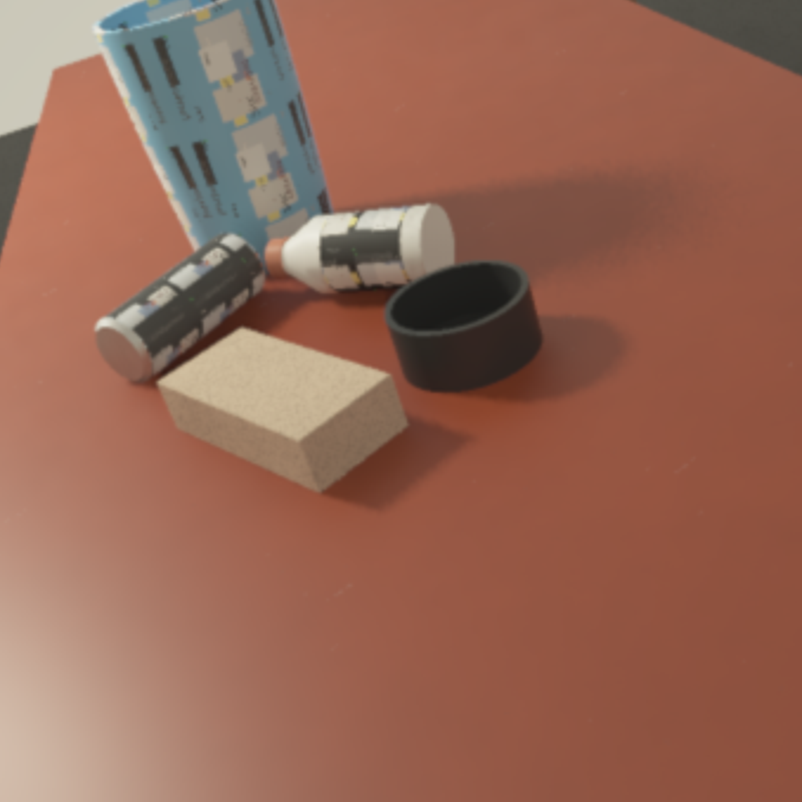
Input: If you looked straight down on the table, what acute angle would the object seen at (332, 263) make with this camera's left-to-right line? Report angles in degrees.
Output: 22°
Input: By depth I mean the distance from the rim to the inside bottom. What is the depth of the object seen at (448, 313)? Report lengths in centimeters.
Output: 3.5 centimetres
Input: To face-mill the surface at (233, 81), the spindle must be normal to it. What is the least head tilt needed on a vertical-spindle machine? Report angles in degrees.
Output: 88°
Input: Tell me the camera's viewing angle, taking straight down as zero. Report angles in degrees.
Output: 60°
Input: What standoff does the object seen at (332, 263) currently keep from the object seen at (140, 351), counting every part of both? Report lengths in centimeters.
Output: 1.2 centimetres
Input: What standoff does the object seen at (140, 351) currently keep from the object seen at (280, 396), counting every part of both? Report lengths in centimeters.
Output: 6.5 centimetres
